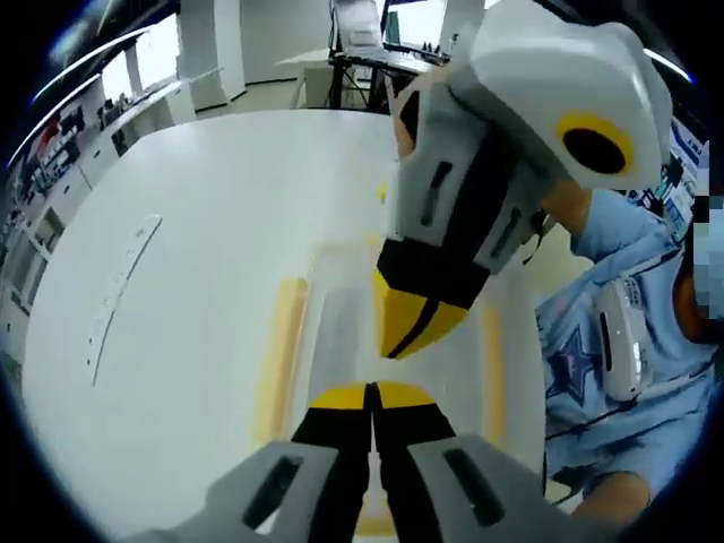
(1) From where this photo was taken, how far away is pixel (x=317, y=405) in cm? Tell me briefly.
Solution: It's 7.7 cm away.
(2) distance from pixel (x=508, y=258) to pixel (x=520, y=294) in cm? Tell me briefly.
Solution: Just about 19.4 cm.
(3) pixel (x=520, y=294) or pixel (x=508, y=258) nearer to camera
Tell me briefly.
Solution: Pixel (x=508, y=258) is closest.
(4) Compute the depth of pixel (x=244, y=328) in camera coordinates. Report lengths in cm. Tell me briefly.
Solution: Somewhere near 20.1 cm.
(5) From the camera, how far is pixel (x=526, y=232) in cm? Tell me briefly.
Solution: Somewhere near 9.9 cm.
(6) I want to know how far pixel (x=401, y=322) is from the camera. Report lengths in cm. Tell me briefly.
Solution: Estimated at 10.8 cm.
